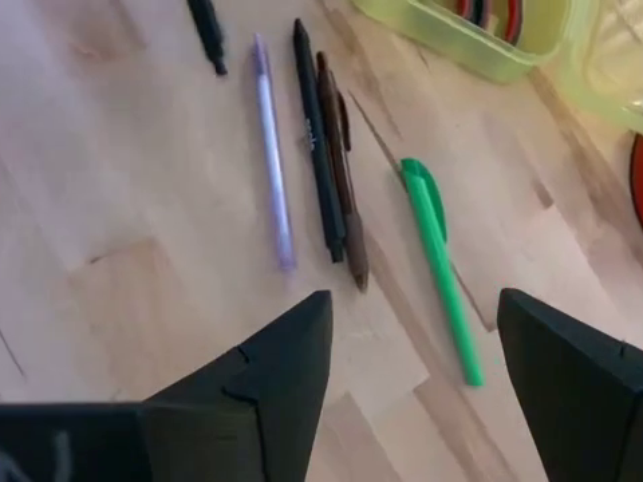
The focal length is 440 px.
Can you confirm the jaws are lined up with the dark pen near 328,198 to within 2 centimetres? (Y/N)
N

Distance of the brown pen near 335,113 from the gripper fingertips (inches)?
Around 6.9 inches to the brown pen near 335,113.

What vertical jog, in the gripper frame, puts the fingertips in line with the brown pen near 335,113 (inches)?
Move the gripper 1.4 inches up.

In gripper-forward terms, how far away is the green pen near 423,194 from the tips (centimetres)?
Approx. 15.7 centimetres.

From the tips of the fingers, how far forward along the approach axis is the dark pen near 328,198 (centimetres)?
Roughly 14.0 centimetres ahead of the tips.

